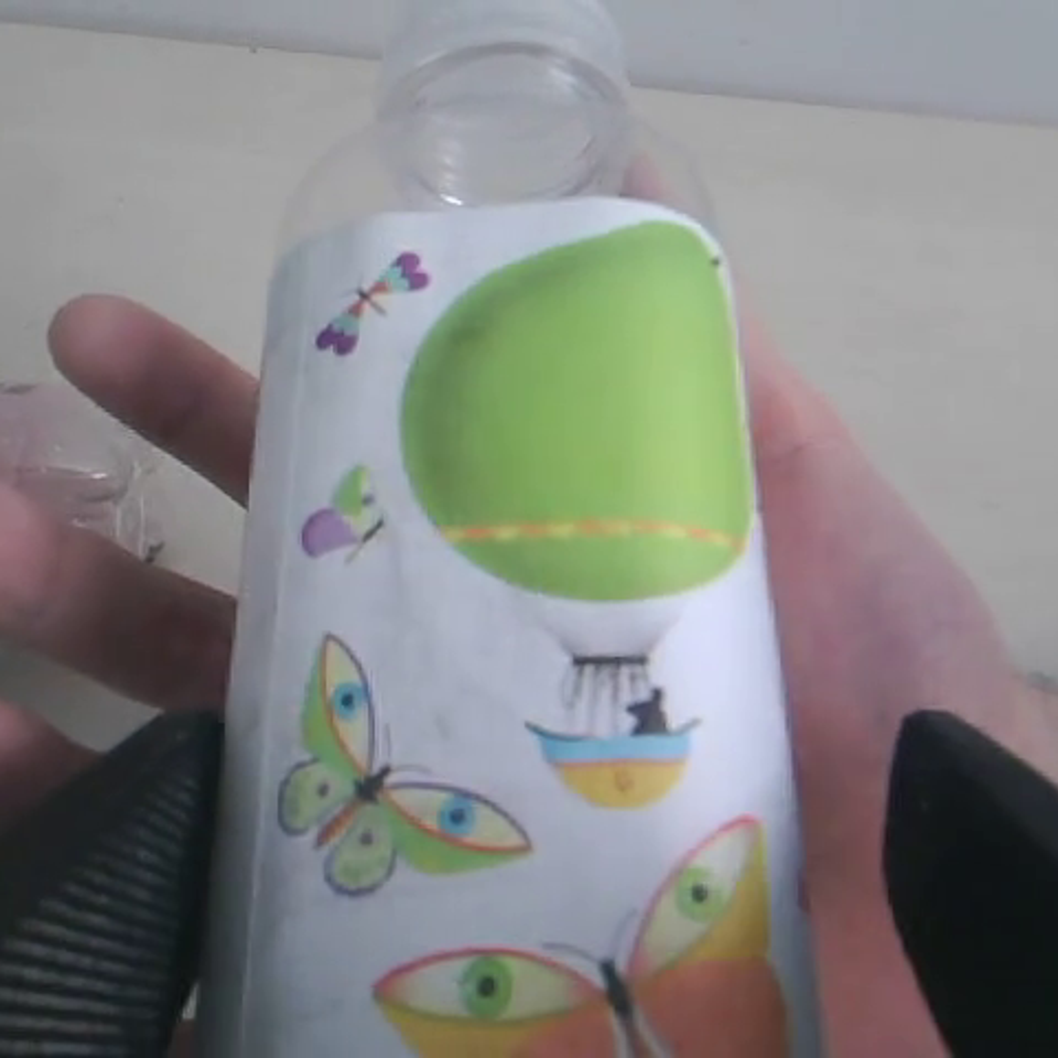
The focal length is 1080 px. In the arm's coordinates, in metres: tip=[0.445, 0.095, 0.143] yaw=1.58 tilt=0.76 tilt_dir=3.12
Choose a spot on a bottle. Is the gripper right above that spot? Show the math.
Bottle: at (567, 369)
Going straight down, the gripper lands at: (570, 792)
Offset right in the picture ≈ -0.002 m
Offset up in the picture ≈ 0.032 m
Picture right, in the arm's axes = (cos(yaw), sin(yaw)) = (cos(1.58), sin(1.58)) = (-0.009, 1.000)
Picture up, in the arm's axes = (-sin(yaw), cos(yaw)) = (-1.000, -0.009)
Move = offset right × picture right + offset up × picture up = -0.002 × (-0.009, 1.000) + 0.032 × (-1.000, -0.009) = (-0.032, -0.002) m
Goal = tip + move = (0.445, 0.095) + (-0.032, -0.002) = (0.413, 0.093) m
Length of the move = √((-0.032)² + (-0.002)²) = 0.032 m
Lined up (within 0.02 m)? 0.032 ≥ 0.02, so no
